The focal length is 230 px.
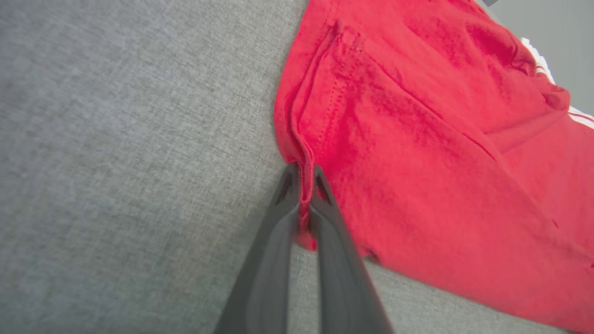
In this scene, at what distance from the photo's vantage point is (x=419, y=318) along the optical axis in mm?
112

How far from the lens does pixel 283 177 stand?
0.09 meters

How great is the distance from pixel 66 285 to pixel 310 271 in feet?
0.28

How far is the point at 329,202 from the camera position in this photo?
0.08 meters

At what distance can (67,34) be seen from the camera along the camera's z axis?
7.6 cm

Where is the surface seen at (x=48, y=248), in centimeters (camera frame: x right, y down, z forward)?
(-7.8, 2.8, 6.6)

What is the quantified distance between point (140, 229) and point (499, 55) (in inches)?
10.53

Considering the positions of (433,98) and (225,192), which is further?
(433,98)

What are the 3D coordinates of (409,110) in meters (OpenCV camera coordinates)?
(0.058, -0.025, 0.115)

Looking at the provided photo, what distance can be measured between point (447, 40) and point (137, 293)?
219mm

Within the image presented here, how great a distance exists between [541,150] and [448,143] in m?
0.14

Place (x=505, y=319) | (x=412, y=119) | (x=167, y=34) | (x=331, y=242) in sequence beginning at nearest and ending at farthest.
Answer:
(x=331, y=242) → (x=167, y=34) → (x=412, y=119) → (x=505, y=319)

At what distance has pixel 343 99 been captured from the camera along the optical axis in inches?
4.27

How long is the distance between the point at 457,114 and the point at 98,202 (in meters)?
0.17

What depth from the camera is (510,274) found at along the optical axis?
0.13 metres

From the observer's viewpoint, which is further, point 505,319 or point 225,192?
point 505,319

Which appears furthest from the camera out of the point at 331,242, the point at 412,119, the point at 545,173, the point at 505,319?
the point at 545,173

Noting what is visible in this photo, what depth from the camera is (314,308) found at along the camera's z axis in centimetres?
9.4

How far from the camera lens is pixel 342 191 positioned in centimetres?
10.2

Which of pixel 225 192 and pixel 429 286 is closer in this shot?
pixel 225 192

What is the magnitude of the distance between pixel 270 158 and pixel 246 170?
0.01m

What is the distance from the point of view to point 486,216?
0.422 feet

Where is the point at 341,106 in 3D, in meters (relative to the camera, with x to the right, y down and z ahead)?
(0.021, -0.025, 0.108)
